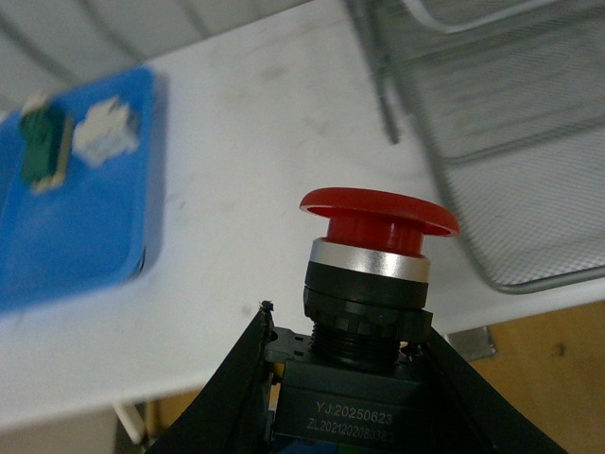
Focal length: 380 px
Input: Is it the case that the white block located at (105, 132) lies farther from the camera than the button located at (373, 270)?
Output: yes
Input: Estimate the camera's range to the point at (352, 358).
Output: 7.7 centimetres
Input: distance camera the point at (21, 130)
Output: 50.3 centimetres
Input: distance from the white block located at (105, 132) to the button located at (373, 270)?
Output: 46.8 centimetres
Input: depth from camera for the point at (355, 165)
Output: 36.8 centimetres
